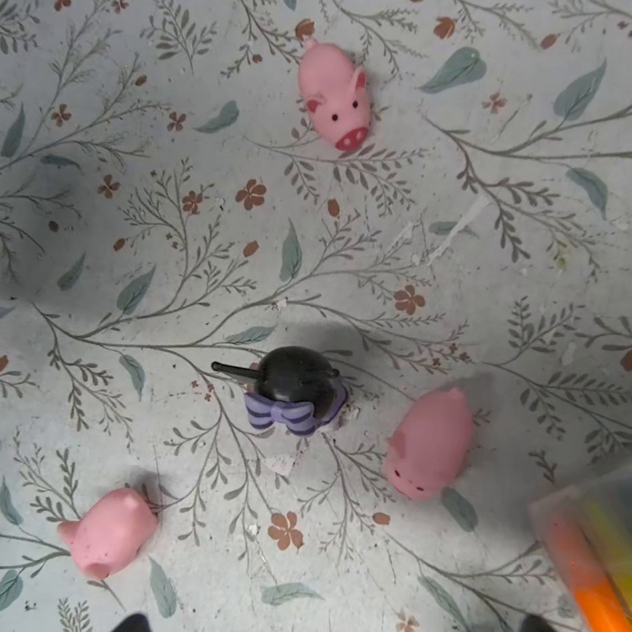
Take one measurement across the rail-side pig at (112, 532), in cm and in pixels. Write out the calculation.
Real size ≈ 3.2 cm
Edge pixels: (94, 504), (132, 561)
Apparent size = √((132 - 94)² + (561 - 504)²) = 69 px
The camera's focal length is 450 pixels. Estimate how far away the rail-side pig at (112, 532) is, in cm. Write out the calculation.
Distance = focal length × real size / apparent size = 450 × 3.2 / 69 = 20.9 cm
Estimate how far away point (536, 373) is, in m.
0.205
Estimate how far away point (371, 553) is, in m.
0.212
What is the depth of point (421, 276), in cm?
22.2
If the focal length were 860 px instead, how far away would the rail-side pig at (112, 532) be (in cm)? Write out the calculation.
Distance = focal length × real size / apparent size = 860 × 3.2 / 69 = 39.9 cm
